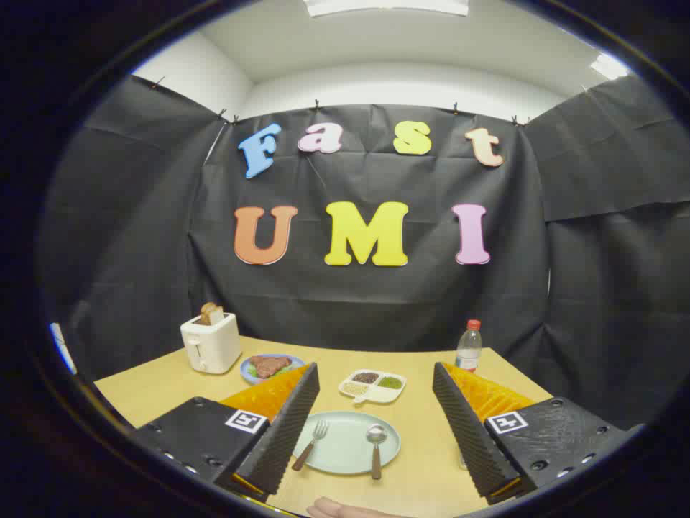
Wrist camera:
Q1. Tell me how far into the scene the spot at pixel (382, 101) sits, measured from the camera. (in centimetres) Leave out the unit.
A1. 102.1

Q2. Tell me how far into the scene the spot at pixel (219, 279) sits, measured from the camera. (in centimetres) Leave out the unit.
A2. 99.8

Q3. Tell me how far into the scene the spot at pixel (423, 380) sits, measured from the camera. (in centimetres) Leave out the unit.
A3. 54.3

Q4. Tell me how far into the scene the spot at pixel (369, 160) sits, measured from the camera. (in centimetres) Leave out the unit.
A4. 100.3

